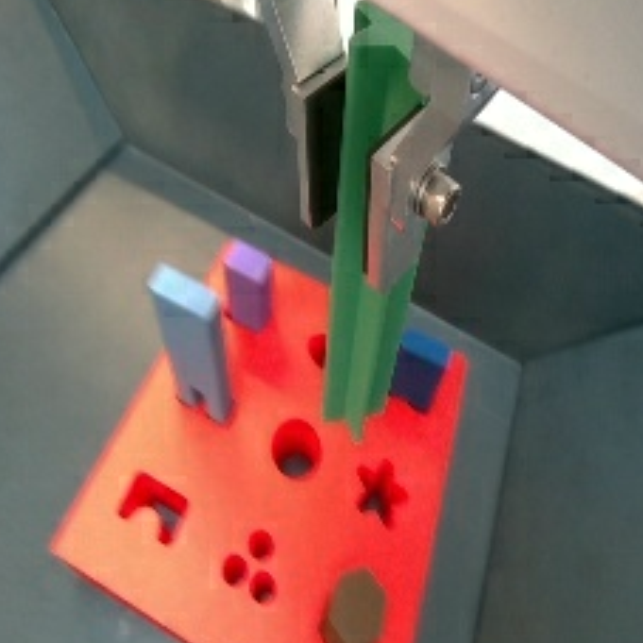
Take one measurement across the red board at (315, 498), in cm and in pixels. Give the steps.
True size ~ 23.1 cm
Endpoints: (132, 404), (429, 556)
Size in pixels = sqrt((429 - 132)**2 + (556 - 404)**2) = 334 px
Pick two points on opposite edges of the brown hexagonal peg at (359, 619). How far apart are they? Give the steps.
True size ~ 2.8 cm
Endpoints: (330, 608), (380, 627)
Size in pixels = sqrt((380 - 330)**2 + (627 - 608)**2) = 53 px
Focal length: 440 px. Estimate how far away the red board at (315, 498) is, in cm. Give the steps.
Depth = focal length * true size / size in pixels = 440 * 23.1 / 334 = 30.4 cm
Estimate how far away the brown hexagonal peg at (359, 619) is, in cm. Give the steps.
Depth = focal length * true size / size in pixels = 440 * 2.8 / 53 = 23.2 cm
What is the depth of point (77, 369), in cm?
39.2
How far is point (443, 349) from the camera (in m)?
0.320
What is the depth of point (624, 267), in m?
0.363
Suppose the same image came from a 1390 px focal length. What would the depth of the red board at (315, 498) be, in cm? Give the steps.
Depth = focal length * true size / size in pixels = 1390 * 23.1 / 334 = 96.1 cm
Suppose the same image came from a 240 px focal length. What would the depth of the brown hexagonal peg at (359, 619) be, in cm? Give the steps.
Depth = focal length * true size / size in pixels = 240 * 2.8 / 53 = 12.7 cm
